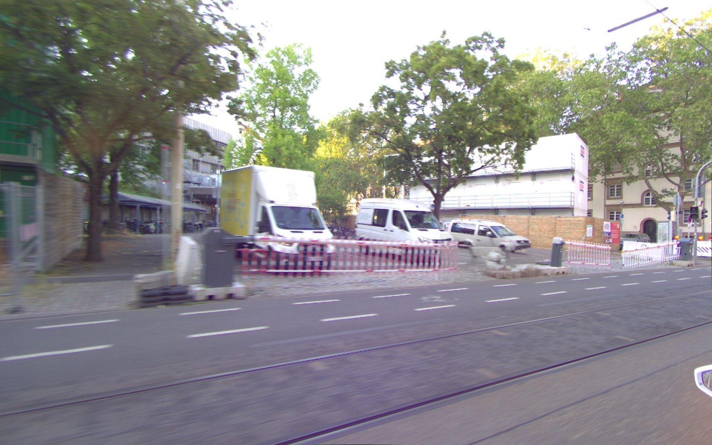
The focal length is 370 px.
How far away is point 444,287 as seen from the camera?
8.61 meters

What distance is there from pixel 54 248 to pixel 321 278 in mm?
7753

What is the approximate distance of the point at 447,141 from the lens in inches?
639

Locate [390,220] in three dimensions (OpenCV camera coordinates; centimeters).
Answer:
(136, -20, 1550)

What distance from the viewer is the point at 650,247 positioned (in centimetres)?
2177

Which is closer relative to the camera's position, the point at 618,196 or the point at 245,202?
the point at 245,202

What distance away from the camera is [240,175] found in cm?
1298

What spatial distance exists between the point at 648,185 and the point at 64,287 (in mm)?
45687

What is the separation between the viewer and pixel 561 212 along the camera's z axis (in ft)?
90.7

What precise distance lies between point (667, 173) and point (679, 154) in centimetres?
212

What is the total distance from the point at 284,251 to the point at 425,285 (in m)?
3.43

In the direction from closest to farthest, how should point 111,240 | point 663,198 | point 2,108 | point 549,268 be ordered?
point 2,108
point 549,268
point 111,240
point 663,198

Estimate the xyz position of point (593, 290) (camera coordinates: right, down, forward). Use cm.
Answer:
(537, 143, 836)

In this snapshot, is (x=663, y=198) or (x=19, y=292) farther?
(x=663, y=198)

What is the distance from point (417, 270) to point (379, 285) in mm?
3102

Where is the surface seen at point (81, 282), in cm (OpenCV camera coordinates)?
(-615, 121, 809)

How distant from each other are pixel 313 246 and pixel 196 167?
49466 mm

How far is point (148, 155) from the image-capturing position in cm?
1828

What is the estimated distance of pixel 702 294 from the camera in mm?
7994

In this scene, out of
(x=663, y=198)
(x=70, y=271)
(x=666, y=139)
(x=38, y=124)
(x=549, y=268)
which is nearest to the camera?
(x=70, y=271)

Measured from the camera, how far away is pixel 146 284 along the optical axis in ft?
22.6

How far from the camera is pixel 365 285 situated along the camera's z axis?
29.2 ft

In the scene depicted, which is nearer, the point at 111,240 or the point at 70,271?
the point at 70,271
